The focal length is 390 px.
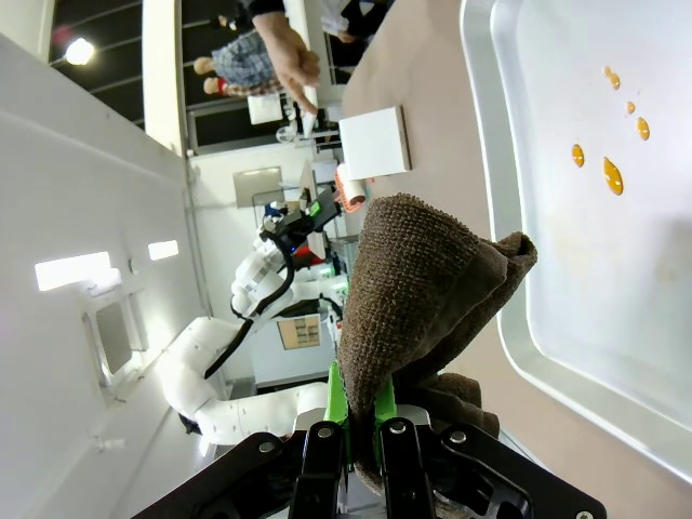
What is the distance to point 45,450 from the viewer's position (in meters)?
1.508

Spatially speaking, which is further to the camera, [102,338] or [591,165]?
[102,338]

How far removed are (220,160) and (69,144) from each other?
133.46 inches

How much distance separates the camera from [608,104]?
0.668ft

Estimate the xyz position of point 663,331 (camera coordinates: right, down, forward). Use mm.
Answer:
(199, 40, 188)

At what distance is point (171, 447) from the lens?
127.97 inches

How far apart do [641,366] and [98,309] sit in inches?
124.00

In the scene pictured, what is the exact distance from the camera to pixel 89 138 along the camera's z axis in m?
2.712

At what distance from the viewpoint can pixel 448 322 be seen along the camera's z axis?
12.2 cm

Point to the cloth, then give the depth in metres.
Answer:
(422, 292), 0.114 metres

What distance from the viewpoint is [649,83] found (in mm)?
164

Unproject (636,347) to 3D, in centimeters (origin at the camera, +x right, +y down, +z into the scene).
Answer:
(19.7, 5.4, 21.3)

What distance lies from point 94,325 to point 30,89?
1.736 meters

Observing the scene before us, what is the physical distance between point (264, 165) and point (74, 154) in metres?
3.492

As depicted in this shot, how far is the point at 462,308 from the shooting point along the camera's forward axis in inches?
4.76

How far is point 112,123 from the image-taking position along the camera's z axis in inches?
128.93

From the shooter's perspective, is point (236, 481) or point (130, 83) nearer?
point (236, 481)
